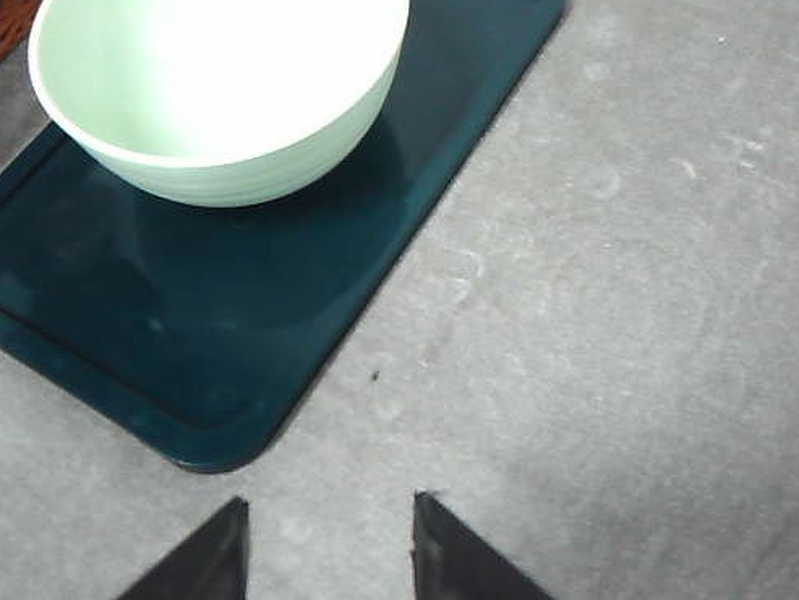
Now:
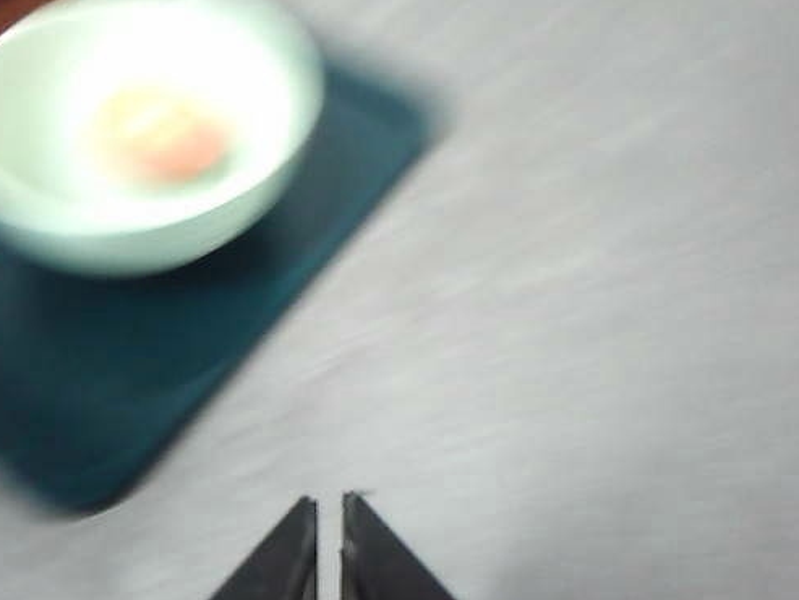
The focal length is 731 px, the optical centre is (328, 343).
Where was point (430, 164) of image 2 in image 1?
[566, 44]
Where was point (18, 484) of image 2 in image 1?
[156, 441]
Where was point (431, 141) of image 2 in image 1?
[566, 15]
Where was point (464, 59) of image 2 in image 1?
out of view
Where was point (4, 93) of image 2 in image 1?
[91, 24]
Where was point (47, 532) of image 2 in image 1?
[190, 489]
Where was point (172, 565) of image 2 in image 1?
[318, 519]
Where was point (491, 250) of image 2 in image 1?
[647, 141]
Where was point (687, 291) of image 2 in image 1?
out of view
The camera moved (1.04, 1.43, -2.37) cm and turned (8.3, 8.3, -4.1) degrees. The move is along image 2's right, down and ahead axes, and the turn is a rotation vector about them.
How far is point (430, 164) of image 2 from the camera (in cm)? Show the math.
Same point in image 1: (566, 44)
Lens distortion: small
Corrected for the turn = (566, 44) rotated by (-8.3, -8.3, 4.1) degrees = (461, 182)
Shift in x = 461 − 430 = 31 px
Pixels from centre = 461 − 328 = 133 px
Depth = (focal length × move right − pixels from centre × move ahead) / shift = (731 × 1.04 − 133 × (-2.37)) / 31 = (760.24 − (-315.21)) / 31 = 1075.45 / 31 = 34.7 cm
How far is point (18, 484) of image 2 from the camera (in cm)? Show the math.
Same point in image 1: (156, 441)
Lens distortion: small
Corrected for the turn = (156, 441) rotated by (-8.3, -8.3, 4.1) degrees = (21, 542)
Shift in y = 542 − 484 = 58 px
Pixels from centre = 542 − 343 = 199 px
Depth = (focal length × move down − pixels from centre × move ahead) / shift = (731 × 1.43 − 199 × (-2.37)) / 58 = (1045.33 − (-471.63)) / 58 = 1516.96 / 58 = 26.2 cm
